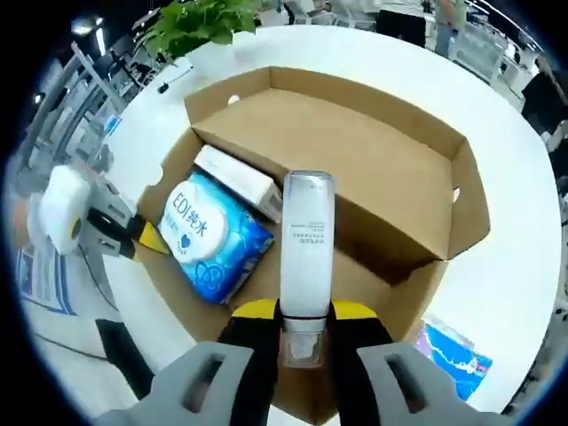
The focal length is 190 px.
Input: How far off is the spot at pixel 241,286 from the spot at pixel 423,339 (centimeters)? A rough figure will do. Use a full sentence.
Output: The direct distance between the spot at pixel 423,339 and the spot at pixel 241,286 works out to 19 centimetres.
Input: Give me the range from the camera to the spot at pixel 256,180. Use centimeters. A rough figure will do. Use a full sentence.
Output: The spot at pixel 256,180 appears at a camera distance of 17 centimetres.
Input: Which lies at a shorter distance from the camera: the spot at pixel 301,193 or the spot at pixel 241,286? Use a full sentence.
Output: Measured from the camera, the closer of the spot at pixel 301,193 and the spot at pixel 241,286 is the spot at pixel 301,193.
